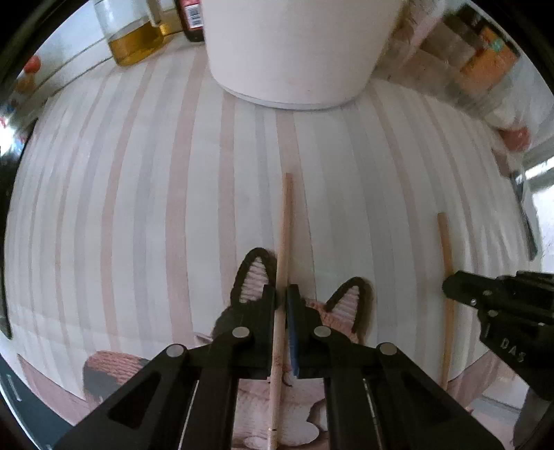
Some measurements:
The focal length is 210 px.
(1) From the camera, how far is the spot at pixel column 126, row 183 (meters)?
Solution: 0.142m
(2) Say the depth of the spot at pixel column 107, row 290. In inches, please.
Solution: 5.0in
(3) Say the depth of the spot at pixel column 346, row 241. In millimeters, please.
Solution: 148mm
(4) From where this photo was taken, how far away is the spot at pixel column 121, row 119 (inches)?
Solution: 6.0in
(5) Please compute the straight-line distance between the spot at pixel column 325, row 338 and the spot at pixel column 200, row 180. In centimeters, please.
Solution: 13.3cm
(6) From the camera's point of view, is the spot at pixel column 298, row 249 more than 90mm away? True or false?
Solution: true
